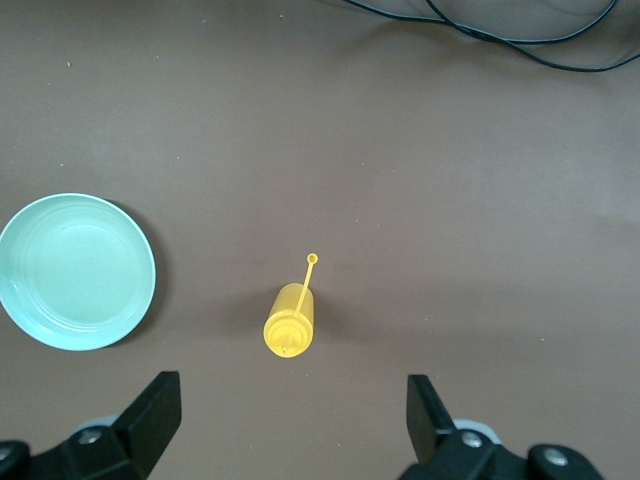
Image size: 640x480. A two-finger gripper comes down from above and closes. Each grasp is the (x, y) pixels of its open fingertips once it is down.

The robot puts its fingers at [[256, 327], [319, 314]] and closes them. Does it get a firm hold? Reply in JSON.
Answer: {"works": true}

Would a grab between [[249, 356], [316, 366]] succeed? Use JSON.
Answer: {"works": false, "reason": "misses"}

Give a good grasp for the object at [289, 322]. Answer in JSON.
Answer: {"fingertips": [[255, 321], [322, 334]]}

